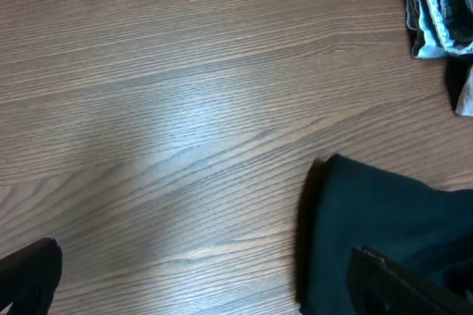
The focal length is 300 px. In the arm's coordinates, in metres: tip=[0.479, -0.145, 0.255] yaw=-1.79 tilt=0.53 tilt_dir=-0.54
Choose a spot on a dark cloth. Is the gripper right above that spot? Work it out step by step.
Dark cloth: at (430, 227)
Where the gripper would land: (164, 187)
Error right in the image ≈ 0.295 m
Error up in the image ≈ -0.041 m
Image right, in the arm's axes = (cos(yaw), sin(yaw)) = (cos(-1.79), sin(-1.79)) = (-0.217, -0.976)
Image up, in the arm's axes = (-sin(yaw), cos(yaw)) = (0.976, -0.217)
Move = error right × image right + error up × image up = 0.295 × (-0.217, -0.976) + (-0.041) × (0.976, -0.217) = (-0.104, -0.279) m
Target = tip + move = (0.479, -0.145) + (-0.104, -0.279) = (0.375, -0.424) m
Length of the move = √((-0.104)² + (-0.279)²) = 0.298 m
Lined up (within 0.02 m)? 0.298 ≥ 0.02, so no
